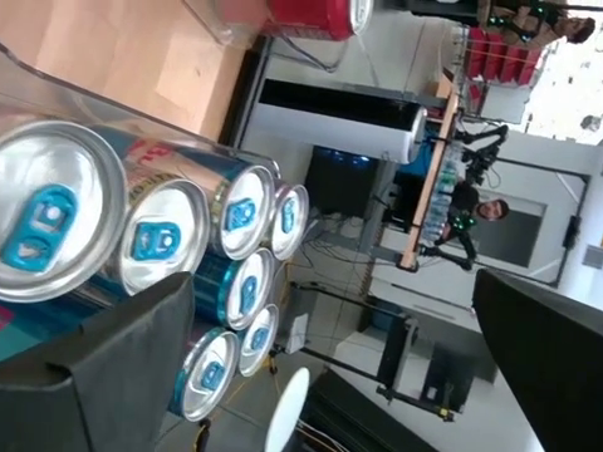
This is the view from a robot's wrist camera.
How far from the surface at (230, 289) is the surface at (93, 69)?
around 17.3 centimeters

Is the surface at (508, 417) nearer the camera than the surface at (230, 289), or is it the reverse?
the surface at (230, 289)

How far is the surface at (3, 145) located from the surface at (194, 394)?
around 16.8 centimeters

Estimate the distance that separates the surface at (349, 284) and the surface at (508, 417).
around 190.5 centimeters

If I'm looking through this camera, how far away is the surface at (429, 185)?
around 300.6 centimeters

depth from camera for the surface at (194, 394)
around 22.2 centimeters

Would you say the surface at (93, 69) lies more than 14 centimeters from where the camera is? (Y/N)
Y

